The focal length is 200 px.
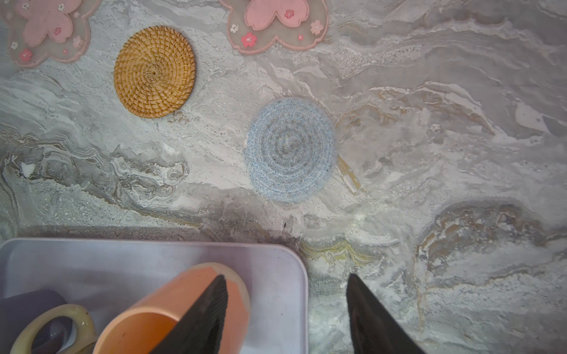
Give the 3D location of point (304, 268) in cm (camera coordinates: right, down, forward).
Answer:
(2.1, 9.0, 20.2)

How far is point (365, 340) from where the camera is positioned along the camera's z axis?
7.9cm

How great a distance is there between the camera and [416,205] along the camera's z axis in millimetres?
208

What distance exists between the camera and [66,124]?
0.843 ft

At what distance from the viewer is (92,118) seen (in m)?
0.254

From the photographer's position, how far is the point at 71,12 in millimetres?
265

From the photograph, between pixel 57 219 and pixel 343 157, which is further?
pixel 57 219

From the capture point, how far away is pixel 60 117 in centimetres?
25.8

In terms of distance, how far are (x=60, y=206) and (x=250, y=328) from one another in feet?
0.900

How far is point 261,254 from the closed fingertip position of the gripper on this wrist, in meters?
0.130

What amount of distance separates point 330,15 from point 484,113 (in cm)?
19.2

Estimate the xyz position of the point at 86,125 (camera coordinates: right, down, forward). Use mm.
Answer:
(-251, -57, 254)

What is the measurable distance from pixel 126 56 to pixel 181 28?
0.250ft

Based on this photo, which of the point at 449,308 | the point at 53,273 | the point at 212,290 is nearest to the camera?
the point at 212,290

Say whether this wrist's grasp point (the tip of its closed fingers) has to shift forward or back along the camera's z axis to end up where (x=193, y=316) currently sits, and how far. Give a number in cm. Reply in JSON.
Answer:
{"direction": "back", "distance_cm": 2.4}

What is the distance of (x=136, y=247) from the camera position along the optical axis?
0.235m

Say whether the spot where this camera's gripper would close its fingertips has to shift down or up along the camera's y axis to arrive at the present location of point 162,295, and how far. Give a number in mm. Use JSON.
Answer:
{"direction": "down", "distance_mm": 33}

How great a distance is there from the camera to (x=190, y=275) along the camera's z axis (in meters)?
0.176

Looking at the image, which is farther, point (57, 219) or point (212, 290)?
point (57, 219)

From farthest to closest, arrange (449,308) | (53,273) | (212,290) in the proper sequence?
(53,273) → (449,308) → (212,290)

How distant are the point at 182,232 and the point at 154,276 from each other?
56 mm

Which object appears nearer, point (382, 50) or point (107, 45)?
point (382, 50)

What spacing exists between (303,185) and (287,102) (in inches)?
3.47

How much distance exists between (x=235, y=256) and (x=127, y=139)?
7.48 inches

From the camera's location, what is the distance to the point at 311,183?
218 millimetres

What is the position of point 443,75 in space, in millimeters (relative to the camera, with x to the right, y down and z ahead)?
(171, -98, 213)

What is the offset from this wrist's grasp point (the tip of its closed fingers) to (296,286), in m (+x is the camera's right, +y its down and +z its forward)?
(0.013, 0.062, 0.117)
